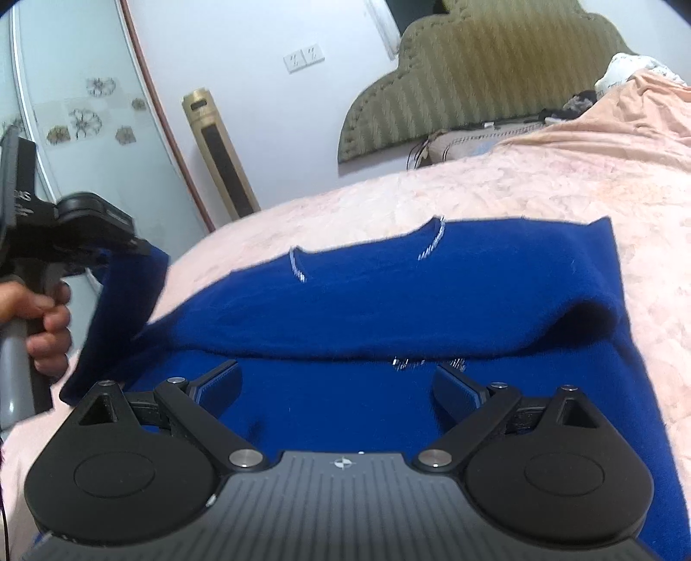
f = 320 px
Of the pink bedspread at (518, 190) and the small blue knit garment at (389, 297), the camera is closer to the small blue knit garment.
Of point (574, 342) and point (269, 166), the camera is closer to point (574, 342).
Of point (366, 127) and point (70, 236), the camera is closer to point (70, 236).
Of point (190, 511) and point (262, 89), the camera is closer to point (190, 511).
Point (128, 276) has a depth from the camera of 24.8 cm.
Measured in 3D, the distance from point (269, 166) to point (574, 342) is 148.9 cm.
